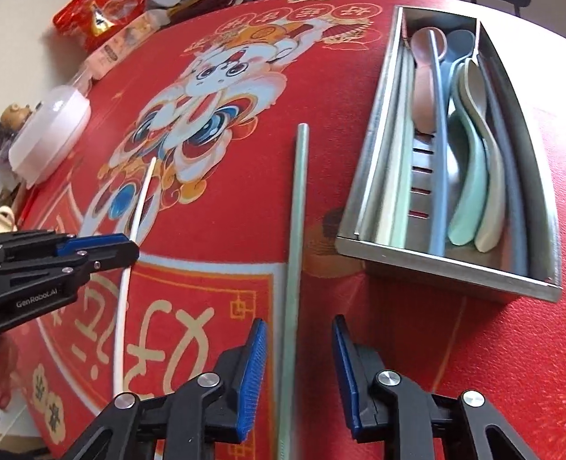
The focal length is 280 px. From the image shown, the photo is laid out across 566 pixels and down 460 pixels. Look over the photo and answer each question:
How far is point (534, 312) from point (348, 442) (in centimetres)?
11.7

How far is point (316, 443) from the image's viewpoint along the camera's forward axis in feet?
0.341

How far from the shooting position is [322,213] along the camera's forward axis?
0.161 meters

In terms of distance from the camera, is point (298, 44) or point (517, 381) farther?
point (298, 44)

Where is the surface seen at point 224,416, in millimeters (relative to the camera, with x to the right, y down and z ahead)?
(-17, 50, 62)

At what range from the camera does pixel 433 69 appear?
0.163 metres

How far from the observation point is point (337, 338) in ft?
0.320

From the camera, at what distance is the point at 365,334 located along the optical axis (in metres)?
0.123

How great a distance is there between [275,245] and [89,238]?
0.469 feet

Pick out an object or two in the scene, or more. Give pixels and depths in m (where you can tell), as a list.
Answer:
- red printed mat (528, 367)
- white lidded container (51, 132)
- pale green chopstick (295, 254): 0.151 m
- steel tray (438, 272): 0.088 m
- white chopstick (142, 200): 0.224 m

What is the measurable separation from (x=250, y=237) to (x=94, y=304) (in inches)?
6.05

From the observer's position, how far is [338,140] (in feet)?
0.604

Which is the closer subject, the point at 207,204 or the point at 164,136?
the point at 207,204

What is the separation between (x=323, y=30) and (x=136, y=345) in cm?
37.9

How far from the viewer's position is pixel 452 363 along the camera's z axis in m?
0.102

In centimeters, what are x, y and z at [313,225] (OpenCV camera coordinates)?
(1.7, -0.3, 15.9)

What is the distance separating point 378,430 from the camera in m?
0.057

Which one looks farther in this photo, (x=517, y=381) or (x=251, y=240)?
(x=251, y=240)
